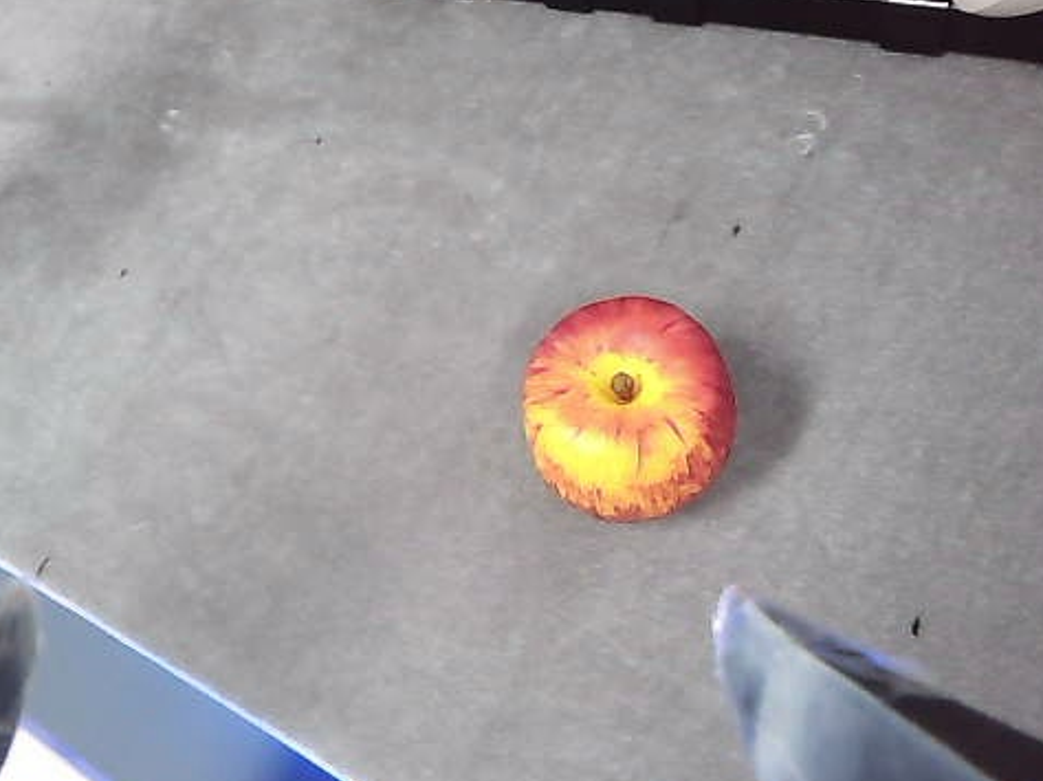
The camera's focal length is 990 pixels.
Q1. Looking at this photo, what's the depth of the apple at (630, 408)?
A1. It's roughly 0.309 m from the lens.

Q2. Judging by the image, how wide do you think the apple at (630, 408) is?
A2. Around 0.066 m across.

